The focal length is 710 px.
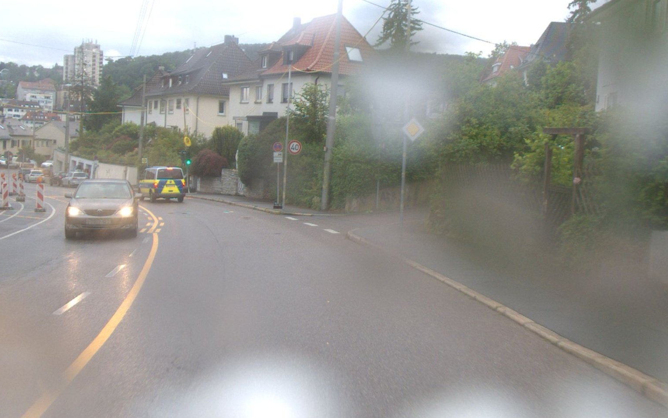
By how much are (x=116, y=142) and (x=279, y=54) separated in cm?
2967

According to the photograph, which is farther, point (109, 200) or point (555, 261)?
point (109, 200)

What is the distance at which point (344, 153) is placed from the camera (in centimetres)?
2981

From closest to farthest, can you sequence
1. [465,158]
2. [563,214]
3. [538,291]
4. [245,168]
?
[538,291]
[563,214]
[465,158]
[245,168]

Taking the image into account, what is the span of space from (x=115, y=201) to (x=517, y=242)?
1043cm

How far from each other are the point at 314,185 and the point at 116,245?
18.7 metres

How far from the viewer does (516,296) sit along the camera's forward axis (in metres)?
9.25

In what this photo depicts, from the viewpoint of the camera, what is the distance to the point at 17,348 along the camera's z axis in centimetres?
647

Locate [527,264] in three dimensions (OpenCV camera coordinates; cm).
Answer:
(350, 95, 1287)

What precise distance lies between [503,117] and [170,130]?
45929 millimetres

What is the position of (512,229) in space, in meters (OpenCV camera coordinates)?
(3.87, 0.42, 15.41)

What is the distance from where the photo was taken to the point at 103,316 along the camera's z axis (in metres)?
8.03

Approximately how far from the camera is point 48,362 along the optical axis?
19.8 ft

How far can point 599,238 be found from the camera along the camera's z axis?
38.1ft

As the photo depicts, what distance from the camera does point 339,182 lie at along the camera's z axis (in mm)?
30672

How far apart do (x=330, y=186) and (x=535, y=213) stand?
57.5ft

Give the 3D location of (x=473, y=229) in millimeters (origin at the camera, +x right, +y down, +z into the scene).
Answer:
(3483, 479, 17715)

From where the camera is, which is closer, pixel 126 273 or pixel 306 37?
pixel 126 273

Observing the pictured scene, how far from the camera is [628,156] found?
10.8m

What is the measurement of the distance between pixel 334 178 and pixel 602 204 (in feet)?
66.1

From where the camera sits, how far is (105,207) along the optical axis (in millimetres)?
18445

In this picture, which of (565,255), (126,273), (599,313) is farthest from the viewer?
(565,255)

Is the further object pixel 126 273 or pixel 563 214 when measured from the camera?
pixel 563 214
